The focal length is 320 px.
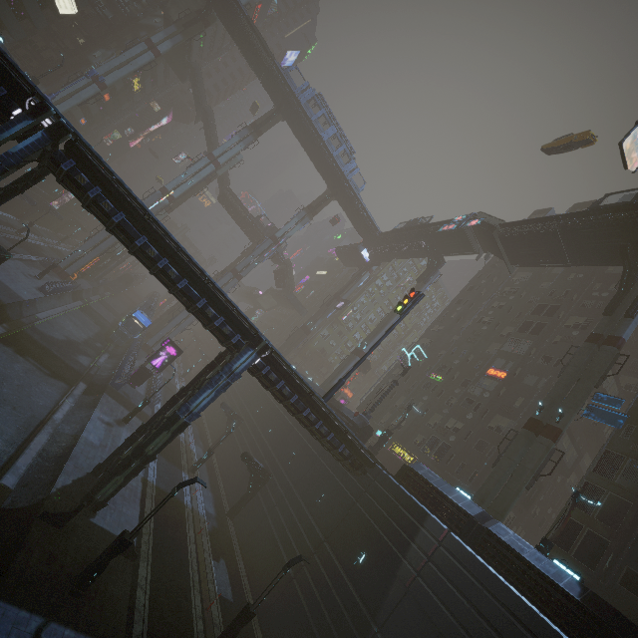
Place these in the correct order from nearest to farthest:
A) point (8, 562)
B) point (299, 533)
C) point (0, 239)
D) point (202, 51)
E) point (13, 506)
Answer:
1. point (8, 562)
2. point (13, 506)
3. point (299, 533)
4. point (0, 239)
5. point (202, 51)

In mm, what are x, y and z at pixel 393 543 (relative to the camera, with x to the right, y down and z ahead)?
(4300, 13015, 18469)

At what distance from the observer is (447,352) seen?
137ft

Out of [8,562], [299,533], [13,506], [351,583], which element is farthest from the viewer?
[299,533]

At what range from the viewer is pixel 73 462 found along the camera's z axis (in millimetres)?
17672

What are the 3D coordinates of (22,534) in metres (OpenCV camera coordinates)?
(-11.67, 8.49, 12.55)

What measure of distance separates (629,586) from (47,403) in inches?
1544

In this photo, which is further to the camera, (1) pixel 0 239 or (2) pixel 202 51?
(2) pixel 202 51

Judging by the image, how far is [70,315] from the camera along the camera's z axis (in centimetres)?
3909

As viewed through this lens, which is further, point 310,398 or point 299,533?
point 299,533

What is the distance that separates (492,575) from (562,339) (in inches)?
1124

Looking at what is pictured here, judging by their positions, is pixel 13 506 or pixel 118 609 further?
pixel 13 506

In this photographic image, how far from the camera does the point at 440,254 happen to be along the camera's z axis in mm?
47531

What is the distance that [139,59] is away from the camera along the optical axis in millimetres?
44156

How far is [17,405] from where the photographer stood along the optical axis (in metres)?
19.4

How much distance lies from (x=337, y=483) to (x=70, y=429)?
61.5ft

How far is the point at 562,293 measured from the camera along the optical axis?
124 feet

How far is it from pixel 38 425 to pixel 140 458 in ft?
27.9

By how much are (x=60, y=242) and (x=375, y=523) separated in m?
69.9

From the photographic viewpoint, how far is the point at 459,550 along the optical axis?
640 inches

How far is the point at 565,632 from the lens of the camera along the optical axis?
12523 millimetres

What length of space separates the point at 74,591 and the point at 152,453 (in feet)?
18.9

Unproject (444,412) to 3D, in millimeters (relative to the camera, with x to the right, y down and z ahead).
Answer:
(14486, 10793, 36938)
